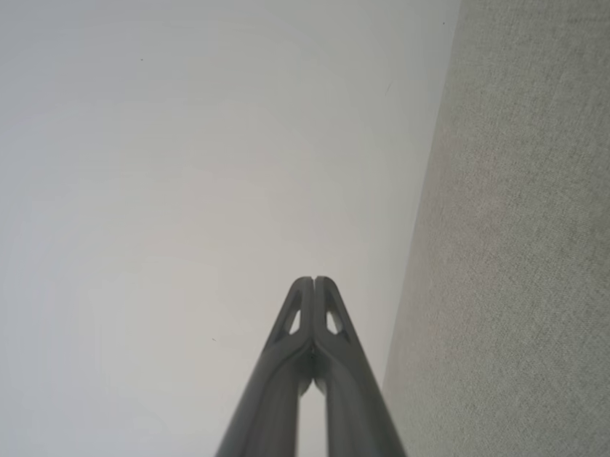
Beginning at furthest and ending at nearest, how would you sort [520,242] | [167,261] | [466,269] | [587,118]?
[167,261] > [466,269] > [520,242] > [587,118]

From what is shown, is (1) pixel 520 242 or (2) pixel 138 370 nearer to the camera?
(1) pixel 520 242

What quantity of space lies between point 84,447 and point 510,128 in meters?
0.943

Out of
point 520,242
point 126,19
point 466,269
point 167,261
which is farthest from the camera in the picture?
point 167,261

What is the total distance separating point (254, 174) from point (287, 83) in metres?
0.135

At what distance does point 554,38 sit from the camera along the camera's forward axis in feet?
0.580

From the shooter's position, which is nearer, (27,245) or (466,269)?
(466,269)

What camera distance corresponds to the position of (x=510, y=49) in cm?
21.9

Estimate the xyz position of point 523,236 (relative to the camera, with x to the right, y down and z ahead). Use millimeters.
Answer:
(127, 5, 205)

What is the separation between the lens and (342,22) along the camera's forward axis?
18.17 inches

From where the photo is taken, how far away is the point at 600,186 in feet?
0.487

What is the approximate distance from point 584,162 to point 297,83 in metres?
0.391

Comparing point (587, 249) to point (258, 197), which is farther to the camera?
point (258, 197)

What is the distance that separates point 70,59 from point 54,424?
68.7cm

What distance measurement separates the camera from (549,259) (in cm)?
18.2

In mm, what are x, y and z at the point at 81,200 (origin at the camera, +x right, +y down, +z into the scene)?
(-328, -41, 524)

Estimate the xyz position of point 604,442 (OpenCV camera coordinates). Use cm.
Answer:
(13.0, 9.3, 14.8)

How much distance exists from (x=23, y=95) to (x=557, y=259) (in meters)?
0.599

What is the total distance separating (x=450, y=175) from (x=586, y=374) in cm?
19.3

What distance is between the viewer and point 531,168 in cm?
19.5

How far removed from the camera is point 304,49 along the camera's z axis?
0.469 m

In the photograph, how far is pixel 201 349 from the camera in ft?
2.153

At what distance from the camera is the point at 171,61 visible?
1.508ft
